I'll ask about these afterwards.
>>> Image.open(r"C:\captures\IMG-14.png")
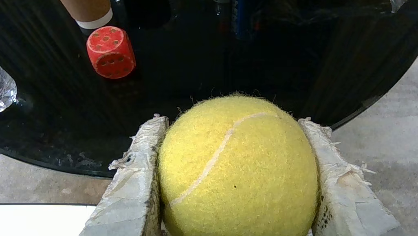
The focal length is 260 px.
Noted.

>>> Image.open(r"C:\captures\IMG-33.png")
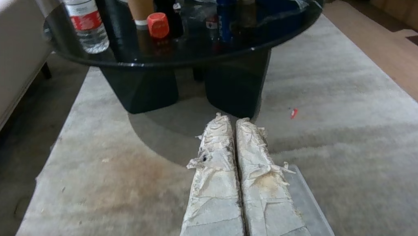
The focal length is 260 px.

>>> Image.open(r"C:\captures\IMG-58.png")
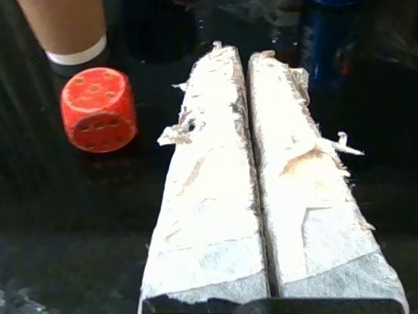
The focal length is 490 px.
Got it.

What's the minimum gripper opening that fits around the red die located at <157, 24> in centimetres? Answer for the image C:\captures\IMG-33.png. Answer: 5.3 centimetres
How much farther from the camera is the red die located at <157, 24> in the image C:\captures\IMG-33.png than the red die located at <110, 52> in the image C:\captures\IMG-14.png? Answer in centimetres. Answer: 36.0 centimetres
